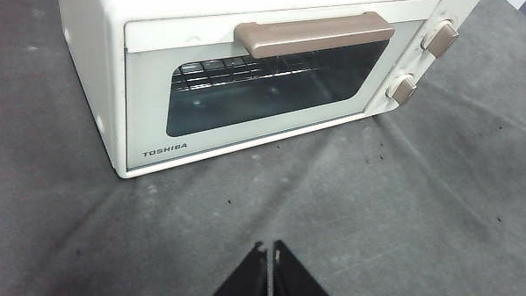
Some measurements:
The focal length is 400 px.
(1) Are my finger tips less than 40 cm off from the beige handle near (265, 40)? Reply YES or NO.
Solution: YES
